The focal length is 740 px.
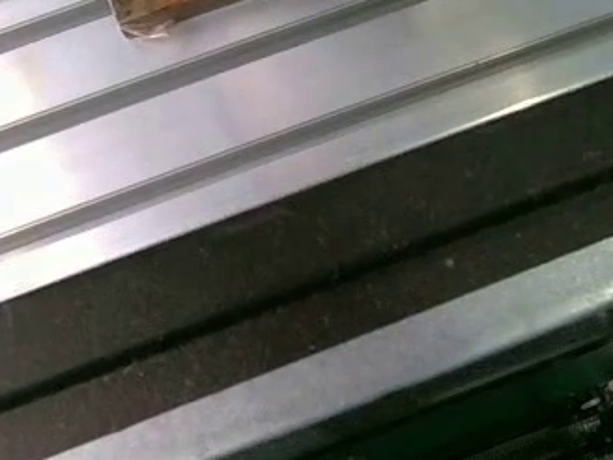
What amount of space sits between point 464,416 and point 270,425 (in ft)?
0.49

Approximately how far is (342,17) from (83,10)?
98 mm

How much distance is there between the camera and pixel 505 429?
0.20 metres

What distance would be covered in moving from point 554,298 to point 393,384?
1.5 cm

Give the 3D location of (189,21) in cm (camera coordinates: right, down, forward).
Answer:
(-4.2, -7.6, 27.9)

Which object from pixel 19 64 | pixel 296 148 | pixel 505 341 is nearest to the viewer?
pixel 505 341

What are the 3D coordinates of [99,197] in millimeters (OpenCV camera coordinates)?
(-71, -11, 264)

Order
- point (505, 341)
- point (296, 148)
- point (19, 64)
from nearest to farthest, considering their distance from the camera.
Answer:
point (505, 341) → point (296, 148) → point (19, 64)

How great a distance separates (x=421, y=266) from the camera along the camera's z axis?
61 millimetres

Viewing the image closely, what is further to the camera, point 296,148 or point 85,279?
point 296,148

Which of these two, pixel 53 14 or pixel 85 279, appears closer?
pixel 85 279

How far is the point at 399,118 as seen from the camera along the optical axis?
0.26m

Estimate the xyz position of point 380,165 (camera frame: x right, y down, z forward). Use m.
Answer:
(0.006, -0.005, 0.062)

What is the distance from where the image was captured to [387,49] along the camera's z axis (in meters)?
0.27

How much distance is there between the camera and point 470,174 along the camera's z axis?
0.06 m

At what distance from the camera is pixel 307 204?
62mm

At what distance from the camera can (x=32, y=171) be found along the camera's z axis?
10.61 inches

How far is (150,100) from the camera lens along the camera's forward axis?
272 mm

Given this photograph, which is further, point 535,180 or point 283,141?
point 283,141

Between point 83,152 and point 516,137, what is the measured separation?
0.754 ft

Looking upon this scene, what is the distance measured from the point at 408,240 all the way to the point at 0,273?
23.0 cm

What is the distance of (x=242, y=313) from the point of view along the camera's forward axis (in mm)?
61
